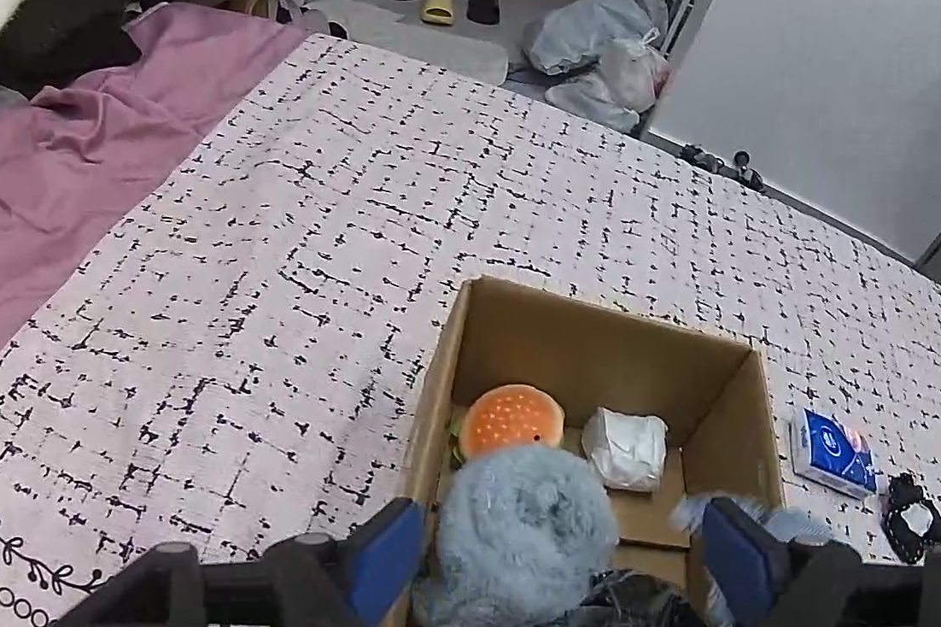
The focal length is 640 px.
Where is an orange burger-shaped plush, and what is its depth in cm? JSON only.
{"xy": [512, 413], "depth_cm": 32.3}
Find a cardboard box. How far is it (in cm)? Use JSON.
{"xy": [588, 355], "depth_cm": 32.7}
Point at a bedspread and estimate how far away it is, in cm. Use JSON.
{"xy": [219, 383], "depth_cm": 30.2}
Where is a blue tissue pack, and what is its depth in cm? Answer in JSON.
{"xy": [830, 452], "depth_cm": 42.0}
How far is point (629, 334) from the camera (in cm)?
31.6
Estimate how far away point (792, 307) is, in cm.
56.1
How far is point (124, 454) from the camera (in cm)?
26.9
